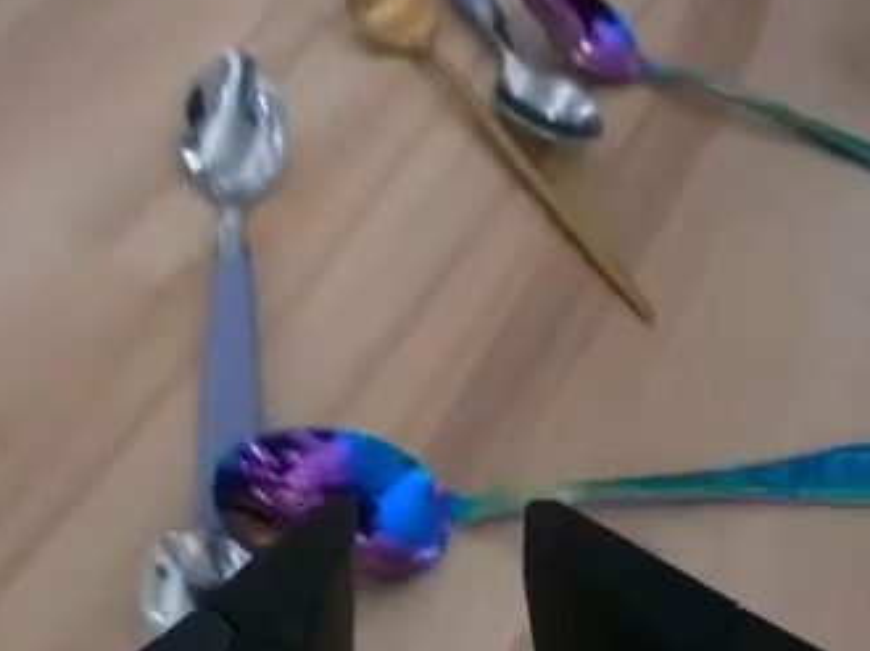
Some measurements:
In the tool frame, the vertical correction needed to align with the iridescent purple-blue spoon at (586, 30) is 7.6 centimeters up.
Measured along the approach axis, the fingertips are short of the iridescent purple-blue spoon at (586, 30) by 24.4 centimeters.
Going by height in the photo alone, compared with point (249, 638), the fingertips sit higher.
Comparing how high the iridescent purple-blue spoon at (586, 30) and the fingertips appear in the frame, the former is higher.
